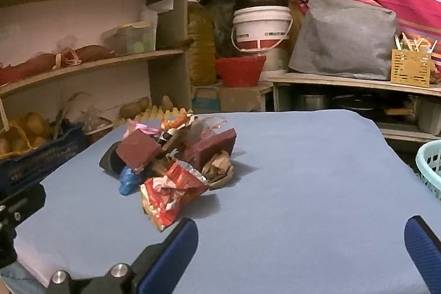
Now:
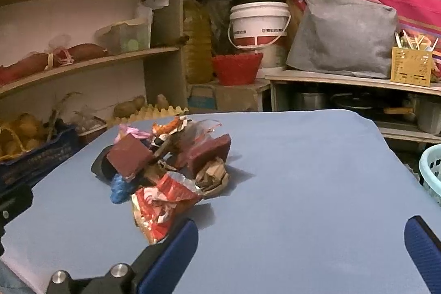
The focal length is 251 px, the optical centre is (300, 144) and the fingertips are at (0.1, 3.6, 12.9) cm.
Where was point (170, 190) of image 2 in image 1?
[179, 177]
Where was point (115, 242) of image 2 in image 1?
[122, 231]
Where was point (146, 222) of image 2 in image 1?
[154, 210]
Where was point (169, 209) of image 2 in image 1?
[177, 197]
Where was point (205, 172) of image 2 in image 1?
[211, 164]
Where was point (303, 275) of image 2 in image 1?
[305, 257]
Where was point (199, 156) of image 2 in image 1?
[206, 148]
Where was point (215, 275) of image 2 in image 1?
[220, 258]
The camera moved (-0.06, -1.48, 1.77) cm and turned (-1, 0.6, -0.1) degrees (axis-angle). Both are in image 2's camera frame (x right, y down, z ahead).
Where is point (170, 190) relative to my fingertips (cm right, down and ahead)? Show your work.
Match in image 1: (179, 177)
Lens distortion: significant, but it mostly cancels in the depth
With the camera's turn undone = (179, 177) rotated by (1, -0.6, 0.1) degrees = (176, 172)
Shift in y = 172 - 190 = -18 px
Pixels from centre = 172 - 144 = 28 px
Depth = (focal length * move down - pixels from centre * move ahead) / shift = (251 * (-1.48) - 28 * 1.77) / (-18) = (-371.48 - 49.56) / (-18) = -421.04 / (-18) = 23.4 cm
Right of the camera: about -13.5 cm
Down from the camera: about 4.7 cm
From the fingertips = (right, down, depth) - fingertips = (-13.5, 4.7, 23.4) - (0.1, 3.6, 12.9) = (-13.6, 1.1, 10.5) cm
Would the fingertips close on that exact spot? no
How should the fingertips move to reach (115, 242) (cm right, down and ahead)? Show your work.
Match in image 1: (122, 231)
Lens distortion: too large to triangulate
Depth: about 21.3 cm
Right of the camera: about -21.1 cm
Down from the camera: about 11.1 cm
From the fingertips = (right, down, depth) - fingertips = (-21.1, 11.1, 21.3) - (0.1, 3.6, 12.9) = (-21.2, 7.5, 8.4) cm
Would the fingertips close on that exact spot? no
